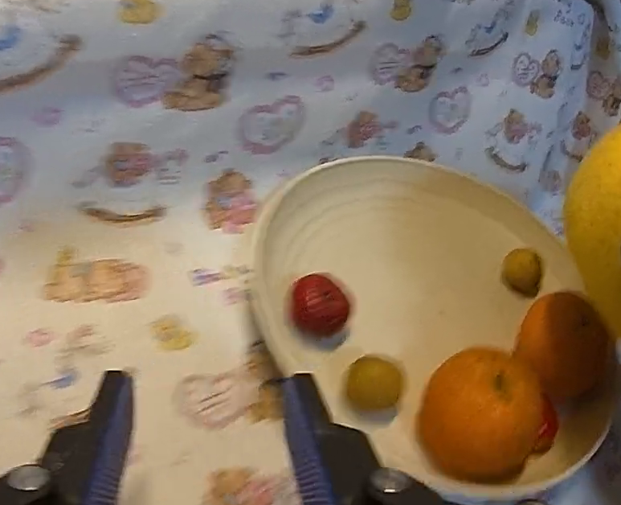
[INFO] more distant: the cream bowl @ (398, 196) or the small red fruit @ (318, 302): the cream bowl
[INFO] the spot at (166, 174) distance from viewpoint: 21.9cm
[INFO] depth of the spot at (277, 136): 24.2cm
